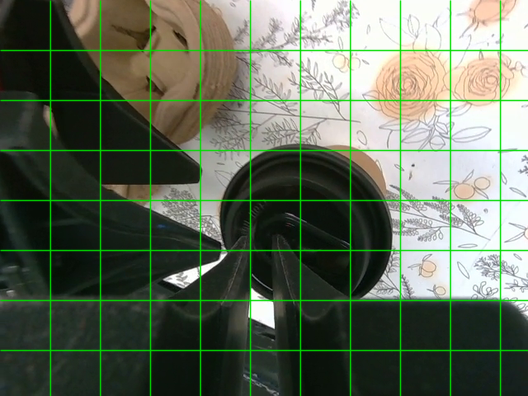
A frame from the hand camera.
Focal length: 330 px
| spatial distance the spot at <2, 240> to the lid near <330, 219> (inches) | 4.7 |
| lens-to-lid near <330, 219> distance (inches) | 5.7 |
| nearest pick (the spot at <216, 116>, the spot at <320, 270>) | spot at <320, 270> |
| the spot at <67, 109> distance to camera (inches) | 6.1 |
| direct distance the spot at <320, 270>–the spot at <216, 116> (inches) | 7.0 |
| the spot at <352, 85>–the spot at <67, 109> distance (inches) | 6.8 |
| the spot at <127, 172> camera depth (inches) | 7.6 |
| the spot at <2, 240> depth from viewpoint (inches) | 4.0 |
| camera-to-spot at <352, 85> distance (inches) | 8.7 |
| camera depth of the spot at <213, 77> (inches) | 7.7 |
